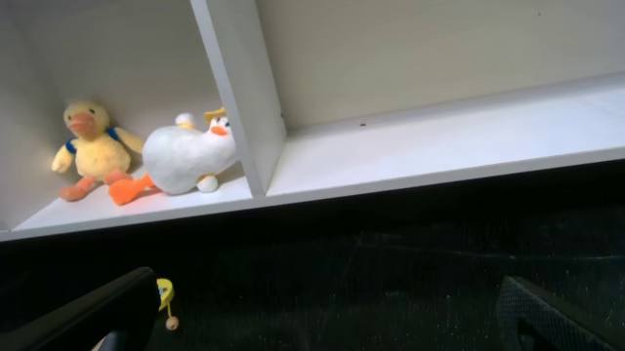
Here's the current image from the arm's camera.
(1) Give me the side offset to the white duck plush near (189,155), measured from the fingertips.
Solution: Around 13.4 cm to the left.
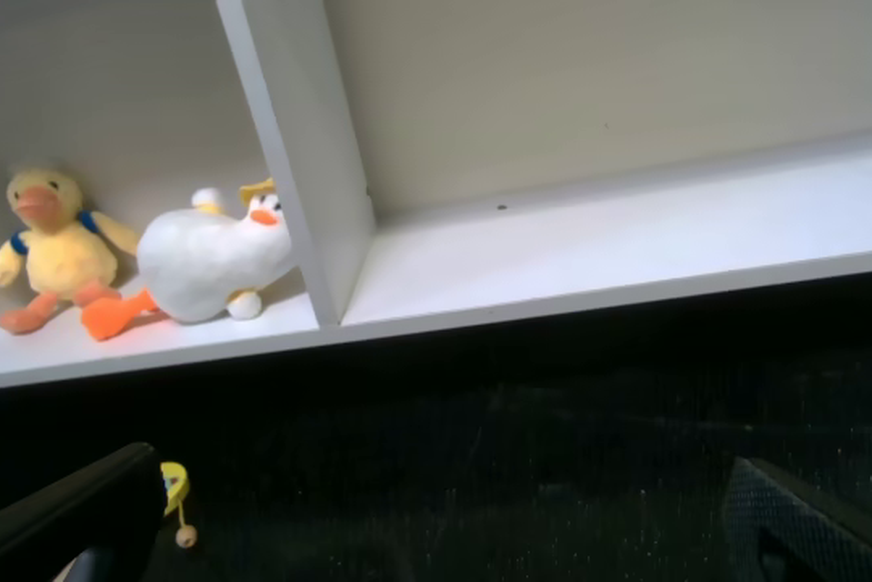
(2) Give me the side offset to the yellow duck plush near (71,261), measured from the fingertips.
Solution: Around 28.8 cm to the left.
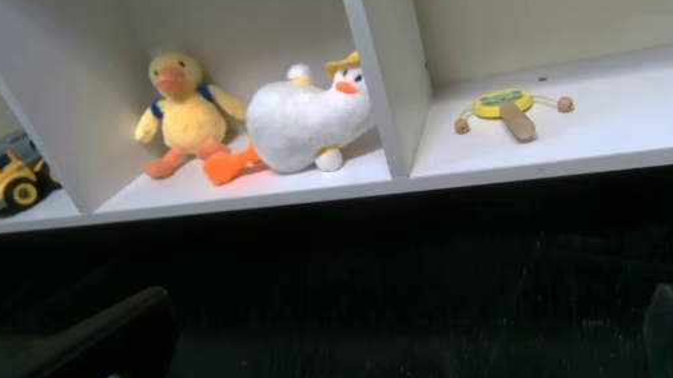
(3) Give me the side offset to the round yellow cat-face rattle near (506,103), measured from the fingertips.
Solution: Around 10.0 cm to the right.
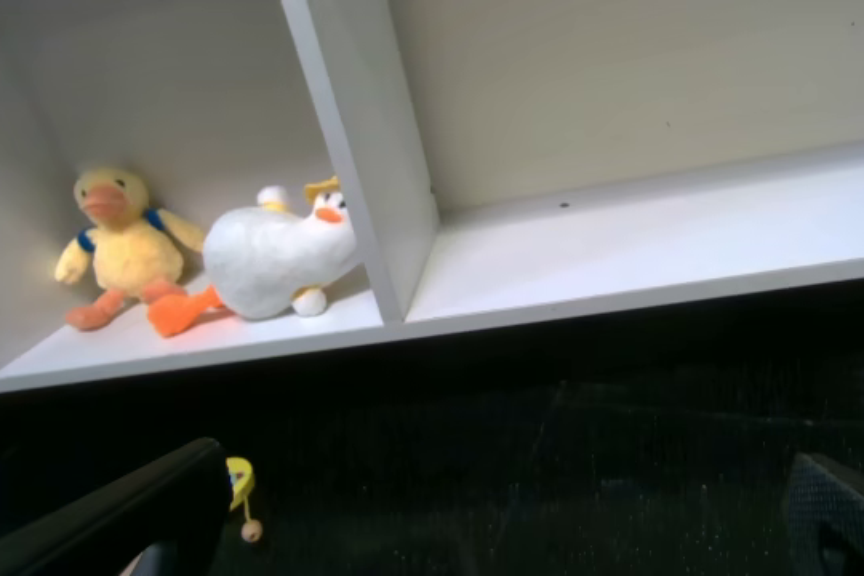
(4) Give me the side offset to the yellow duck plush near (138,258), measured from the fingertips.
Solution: Around 28.8 cm to the left.
